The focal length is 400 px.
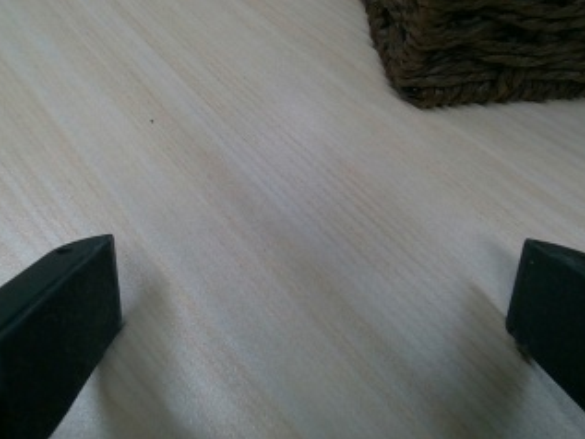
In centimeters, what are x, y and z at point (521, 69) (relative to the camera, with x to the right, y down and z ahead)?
(6.8, -4.5, 12.2)

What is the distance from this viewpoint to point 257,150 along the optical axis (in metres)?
0.119

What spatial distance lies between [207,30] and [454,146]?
3.70 inches

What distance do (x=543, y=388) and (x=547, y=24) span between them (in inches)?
3.66

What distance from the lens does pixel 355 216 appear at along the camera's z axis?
11.0cm

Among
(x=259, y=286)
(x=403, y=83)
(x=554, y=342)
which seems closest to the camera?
(x=554, y=342)

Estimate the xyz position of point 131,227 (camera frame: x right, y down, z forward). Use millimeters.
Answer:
(-43, 2, 105)

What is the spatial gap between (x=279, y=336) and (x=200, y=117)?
0.071 m

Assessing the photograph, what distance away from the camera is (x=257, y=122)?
124mm

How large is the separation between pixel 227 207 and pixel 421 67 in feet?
0.226

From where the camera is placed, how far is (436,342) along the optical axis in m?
0.096

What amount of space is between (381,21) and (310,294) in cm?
9.6

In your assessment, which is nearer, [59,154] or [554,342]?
[554,342]

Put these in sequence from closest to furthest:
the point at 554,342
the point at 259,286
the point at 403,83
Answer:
the point at 554,342, the point at 259,286, the point at 403,83

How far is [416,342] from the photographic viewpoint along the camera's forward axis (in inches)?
3.75

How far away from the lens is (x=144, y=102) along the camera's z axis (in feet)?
0.412

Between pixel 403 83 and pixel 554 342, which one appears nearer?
pixel 554 342

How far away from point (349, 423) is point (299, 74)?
0.104 meters

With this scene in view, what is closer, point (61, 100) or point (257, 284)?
point (257, 284)

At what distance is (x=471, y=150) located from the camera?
0.401 ft

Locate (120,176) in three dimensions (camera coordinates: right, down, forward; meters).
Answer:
(-0.049, -0.012, 0.112)

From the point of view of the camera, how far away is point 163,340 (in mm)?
92

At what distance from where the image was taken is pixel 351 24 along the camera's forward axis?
14.7 cm
